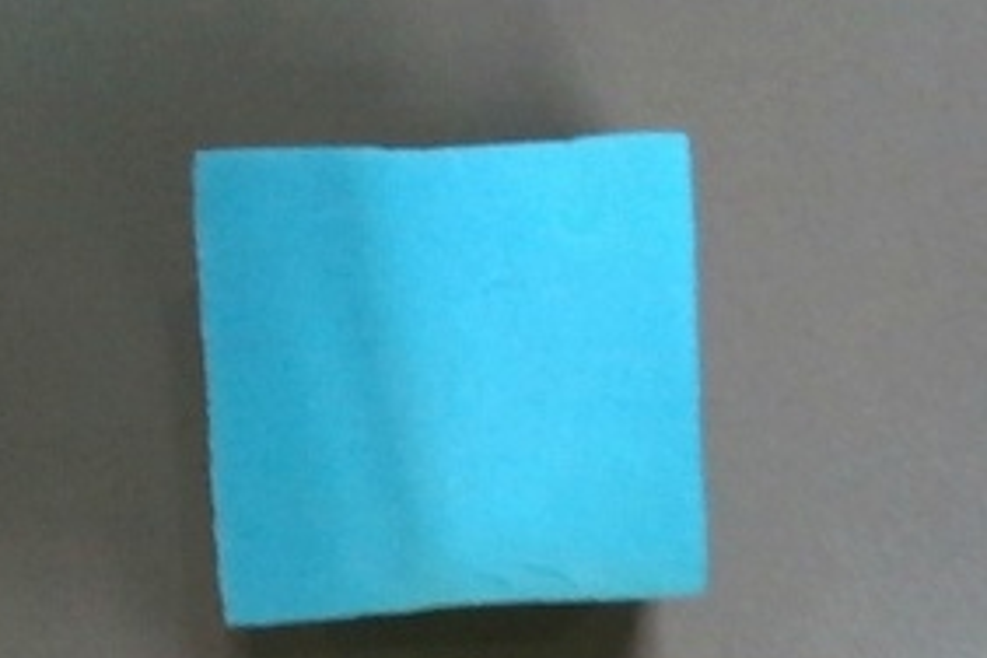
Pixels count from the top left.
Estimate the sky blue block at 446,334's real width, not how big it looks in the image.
2.4 in.
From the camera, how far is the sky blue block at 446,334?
6.7 in.
